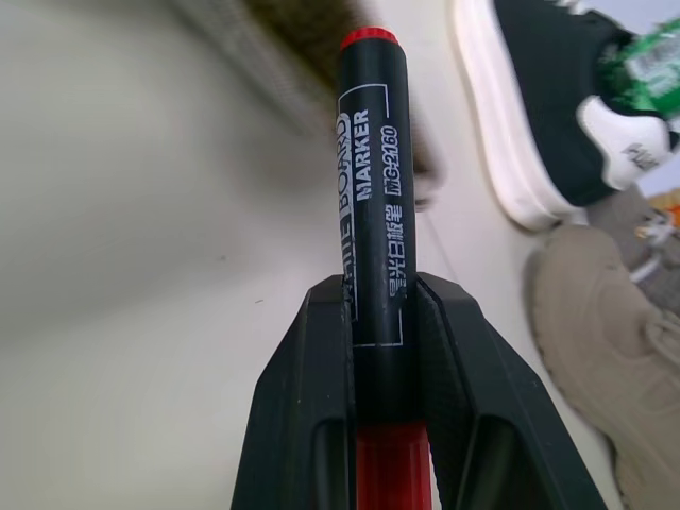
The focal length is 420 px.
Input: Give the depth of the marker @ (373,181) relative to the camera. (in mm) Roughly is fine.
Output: approx. 88 mm
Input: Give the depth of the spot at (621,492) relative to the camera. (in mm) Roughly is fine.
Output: approx. 310 mm
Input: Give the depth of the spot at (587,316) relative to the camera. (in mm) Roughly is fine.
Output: approx. 271 mm
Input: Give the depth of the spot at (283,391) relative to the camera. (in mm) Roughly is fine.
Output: approx. 62 mm
